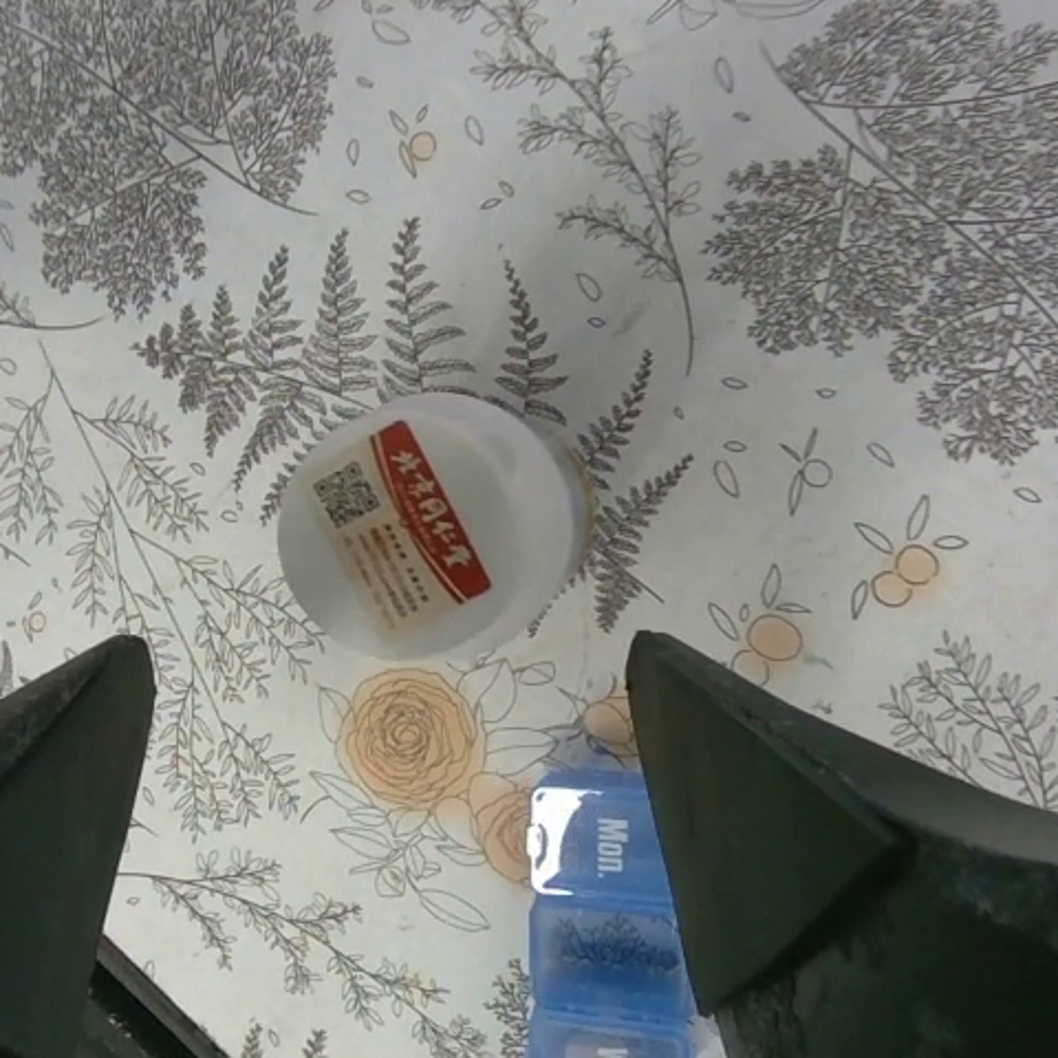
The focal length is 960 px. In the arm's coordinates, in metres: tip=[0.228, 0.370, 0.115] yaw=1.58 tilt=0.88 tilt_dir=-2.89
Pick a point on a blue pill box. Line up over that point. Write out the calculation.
Blue pill box: at (594, 847)
Where the gripper would land: (393, 654)
Error right in the picture ~ 0.024 m
Error up in the picture ~ -0.057 m
Picture right, in the arm's axes = (cos(yaw), sin(yaw)) = (cos(1.58), sin(1.58)) = (-0.009, 1.000)
Picture up, in the arm's axes = (-sin(yaw), cos(yaw)) = (-1.000, -0.009)
Move = error right * picture right + error up * picture up = 0.024 * (-0.009, 1.000) + (-0.057) * (-1.000, -0.009) = (0.057, 0.025) m
New position = tip + move = (0.228, 0.370) + (0.057, 0.025) = (0.285, 0.395) m
Distance to move = sqrt(0.057**2 + 0.025**2) = 0.062 m
Lined up to begin with (within 0.02 m)? 0.062 >= 0.02, so no
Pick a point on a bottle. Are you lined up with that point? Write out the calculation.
Bottle: at (439, 497)
Where the gripper would land: (393, 654)
Error right in the picture ~ 0.007 m
Error up in the picture ~ 0.025 m
Picture right, in the arm's axes = (cos(yaw), sin(yaw)) = (cos(1.58), sin(1.58)) = (-0.009, 1.000)
Picture up, in the arm's axes = (-sin(yaw), cos(yaw)) = (-1.000, -0.009)
Move = error right * picture right + error up * picture up = 0.007 * (-0.009, 1.000) + 0.025 * (-1.000, -0.009) = (-0.025, 0.007) m
New position = tip + move = (0.228, 0.370) + (-0.025, 0.007) = (0.203, 0.377) m
Distance to move = sqrt((-0.025)**2 + 0.007**2) = 0.026 m
Lined up (within 0.02 m)? 0.026 >= 0.02, so no
